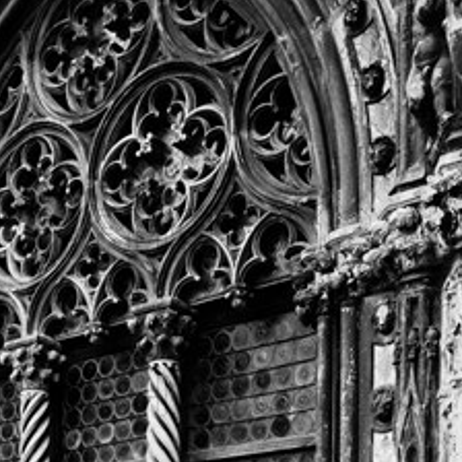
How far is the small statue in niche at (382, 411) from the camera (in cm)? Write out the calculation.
Edges: (384, 387), (380, 431)
Physical size ~ 20.4 cm
Size in pixels = sqrt((384 - 380)**2 + (431 - 387)**2) = 44 px
Focal length ~ 1540 px
Distance from the camera = focal length * physical size / size in pixels = 1540 * 20.4 / 44 = 714.0 cm
